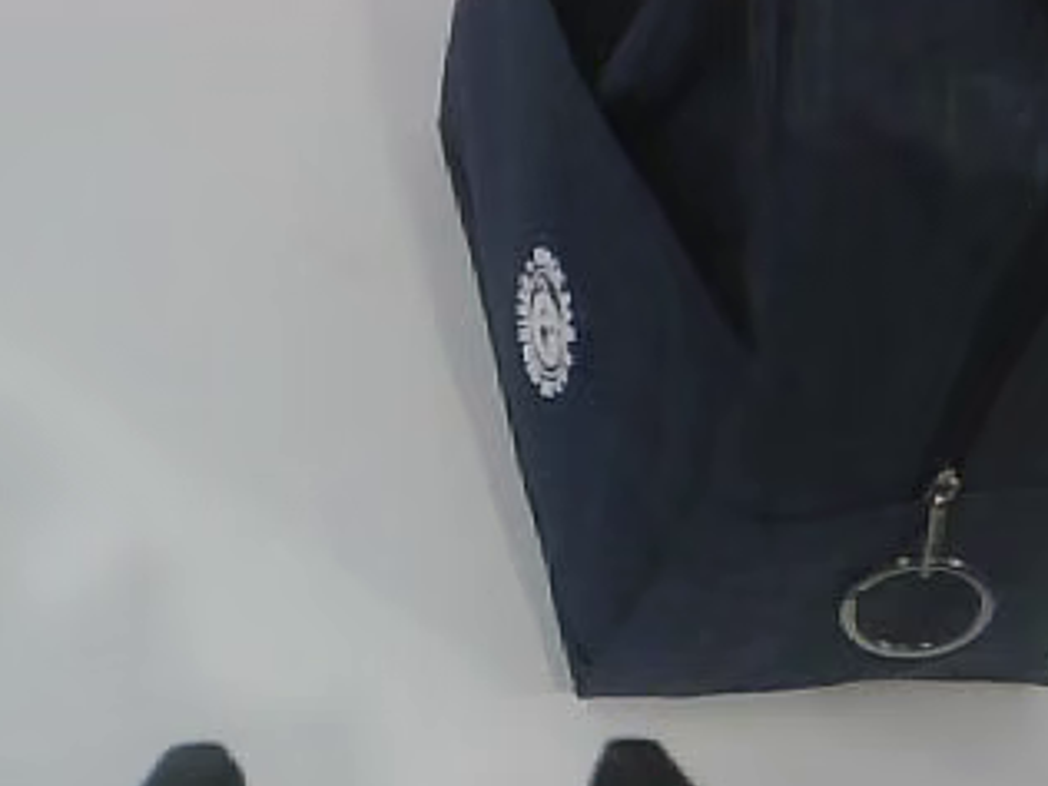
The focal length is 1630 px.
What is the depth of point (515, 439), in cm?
40.4
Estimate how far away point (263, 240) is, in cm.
46.0
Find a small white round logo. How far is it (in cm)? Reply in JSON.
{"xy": [548, 333], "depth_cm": 36.0}
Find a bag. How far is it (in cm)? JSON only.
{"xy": [917, 51], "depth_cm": 25.7}
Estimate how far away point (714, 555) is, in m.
0.32
